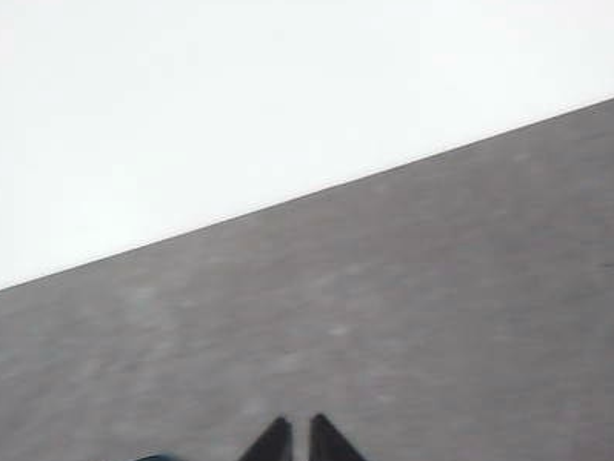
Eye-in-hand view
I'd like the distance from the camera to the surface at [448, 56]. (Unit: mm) Around 671 millimetres.
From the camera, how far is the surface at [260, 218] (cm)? I'd estimate 73.8 centimetres.
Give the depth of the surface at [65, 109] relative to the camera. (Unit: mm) 704 millimetres, roughly.
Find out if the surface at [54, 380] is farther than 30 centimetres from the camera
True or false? true
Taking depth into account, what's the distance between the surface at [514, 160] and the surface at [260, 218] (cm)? Just about 26.2 centimetres.
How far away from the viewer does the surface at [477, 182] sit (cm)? Its depth is about 63.8 centimetres.
